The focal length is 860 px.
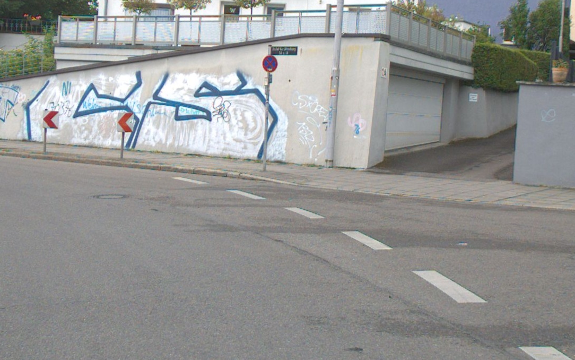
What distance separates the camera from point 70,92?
2941cm

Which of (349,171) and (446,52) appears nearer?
(349,171)

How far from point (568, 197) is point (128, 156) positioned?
12.6 m

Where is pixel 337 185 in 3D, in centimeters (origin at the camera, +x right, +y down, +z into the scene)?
(109, 11, 1919)

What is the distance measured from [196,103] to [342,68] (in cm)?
548

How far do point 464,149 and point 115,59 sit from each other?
39.5 feet

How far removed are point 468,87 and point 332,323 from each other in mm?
25918

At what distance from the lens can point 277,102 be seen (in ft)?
79.8

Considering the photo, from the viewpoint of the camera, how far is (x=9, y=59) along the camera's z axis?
1291 inches

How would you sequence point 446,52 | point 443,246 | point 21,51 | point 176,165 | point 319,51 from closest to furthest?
1. point 443,246
2. point 176,165
3. point 319,51
4. point 446,52
5. point 21,51

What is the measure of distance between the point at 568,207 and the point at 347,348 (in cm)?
1103

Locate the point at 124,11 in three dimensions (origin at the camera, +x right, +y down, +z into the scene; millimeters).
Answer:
(-6751, -6634, 34857)

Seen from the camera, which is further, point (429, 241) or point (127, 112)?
point (127, 112)

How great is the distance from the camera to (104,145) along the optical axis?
2822 centimetres

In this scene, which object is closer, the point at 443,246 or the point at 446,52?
the point at 443,246

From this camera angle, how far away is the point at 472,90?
31.5m

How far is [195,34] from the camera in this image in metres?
27.3

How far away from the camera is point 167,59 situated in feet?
88.5

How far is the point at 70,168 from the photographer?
72.6 feet

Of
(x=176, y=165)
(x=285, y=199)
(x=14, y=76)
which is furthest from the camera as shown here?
(x=14, y=76)

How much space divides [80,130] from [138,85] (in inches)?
116

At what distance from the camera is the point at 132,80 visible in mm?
27661

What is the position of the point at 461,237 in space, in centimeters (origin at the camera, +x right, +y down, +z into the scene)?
(228, 71, 1150)
